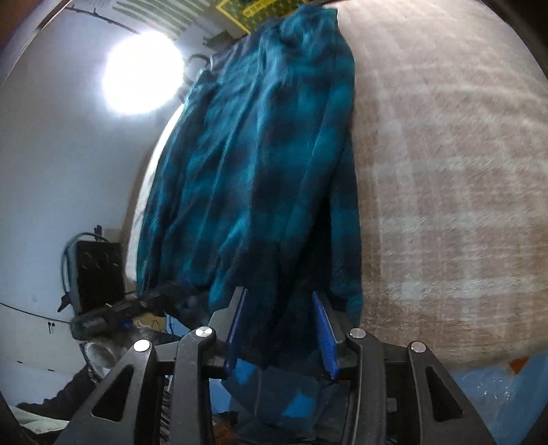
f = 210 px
Operator: Compare the depth of the spot at pixel (x=201, y=90) and the spot at pixel (x=440, y=261). Which is farther?
Robot: the spot at pixel (x=201, y=90)
Operator: What's the range from the camera to the spot at pixel (x=331, y=70)?
Robot: 16.4 cm
Operator: How far is the spot at pixel (x=187, y=117) away from the spot at pixel (x=218, y=316)?
Robot: 37.0 cm
Operator: Identify the one closer to the camera: the spot at pixel (x=345, y=308) or the spot at pixel (x=289, y=250).
Robot: the spot at pixel (x=345, y=308)
Operator: Can you tell me whether the spot at pixel (x=187, y=117) or the spot at pixel (x=218, y=316) is closer to the camera?
Robot: the spot at pixel (x=218, y=316)
Operator: What distance is there between the spot at pixel (x=440, y=261) and the spot at pixel (x=201, y=90)?
Robot: 47.3 cm
Operator: How far is the spot at pixel (x=289, y=250) away from the spot at pixel (x=345, y=308)?
Robot: 5.1 cm
